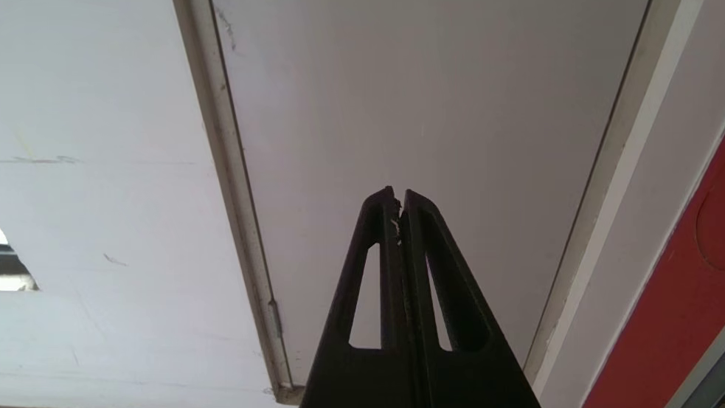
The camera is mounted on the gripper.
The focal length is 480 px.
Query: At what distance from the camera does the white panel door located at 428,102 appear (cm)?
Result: 63.3 centimetres
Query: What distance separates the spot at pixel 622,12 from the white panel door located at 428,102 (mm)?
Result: 237 millimetres
